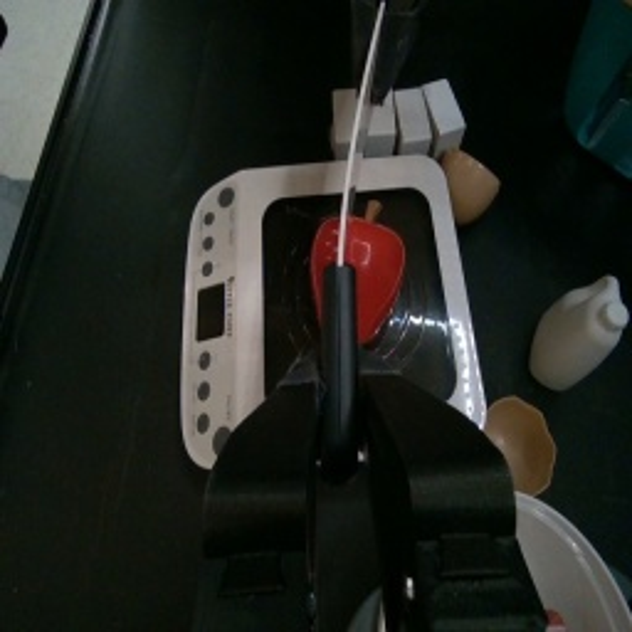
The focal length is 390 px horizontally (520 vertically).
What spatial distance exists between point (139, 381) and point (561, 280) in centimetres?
31.9

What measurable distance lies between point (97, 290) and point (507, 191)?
33.5 centimetres

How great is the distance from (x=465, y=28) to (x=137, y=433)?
403 millimetres

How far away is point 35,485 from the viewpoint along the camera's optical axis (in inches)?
10.04

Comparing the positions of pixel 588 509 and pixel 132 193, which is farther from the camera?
pixel 132 193

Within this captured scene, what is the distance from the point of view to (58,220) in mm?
323

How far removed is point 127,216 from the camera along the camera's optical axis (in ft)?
1.057

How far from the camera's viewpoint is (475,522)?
7.2cm

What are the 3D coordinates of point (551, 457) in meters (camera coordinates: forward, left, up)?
(0.225, -0.137, -0.064)

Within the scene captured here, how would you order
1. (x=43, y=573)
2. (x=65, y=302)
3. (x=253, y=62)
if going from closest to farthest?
(x=43, y=573), (x=65, y=302), (x=253, y=62)

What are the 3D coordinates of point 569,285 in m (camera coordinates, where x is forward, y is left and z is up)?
(0.291, -0.190, 0.016)

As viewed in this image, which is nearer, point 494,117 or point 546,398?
point 546,398

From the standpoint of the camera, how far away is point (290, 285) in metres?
0.260

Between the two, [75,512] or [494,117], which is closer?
[75,512]

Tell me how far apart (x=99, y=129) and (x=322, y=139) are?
205mm

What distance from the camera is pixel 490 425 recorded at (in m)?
0.245

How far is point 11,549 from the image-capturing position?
0.243 metres

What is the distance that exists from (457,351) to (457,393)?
20 millimetres

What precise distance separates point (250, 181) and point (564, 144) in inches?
10.64

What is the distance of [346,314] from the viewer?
0.118 m

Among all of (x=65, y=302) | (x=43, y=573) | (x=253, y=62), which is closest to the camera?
(x=43, y=573)

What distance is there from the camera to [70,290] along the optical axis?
0.301 m

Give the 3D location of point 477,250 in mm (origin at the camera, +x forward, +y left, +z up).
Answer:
(302, -124, 37)
